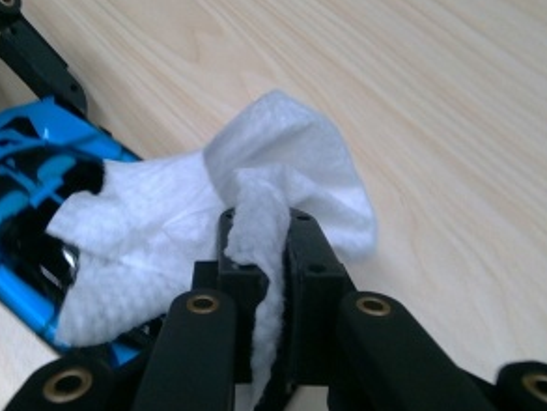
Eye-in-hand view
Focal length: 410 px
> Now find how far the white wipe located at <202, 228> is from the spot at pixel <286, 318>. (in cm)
2.7 cm or so.
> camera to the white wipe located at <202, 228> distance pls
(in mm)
Close to 91 mm.
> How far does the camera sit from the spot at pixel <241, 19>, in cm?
21.2 cm.
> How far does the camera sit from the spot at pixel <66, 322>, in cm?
About 8.7 cm from the camera.
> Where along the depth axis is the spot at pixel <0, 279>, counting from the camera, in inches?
The spot at pixel <0, 279> sits about 4.4 in away.
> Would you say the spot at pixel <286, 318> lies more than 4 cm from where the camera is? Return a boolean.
true
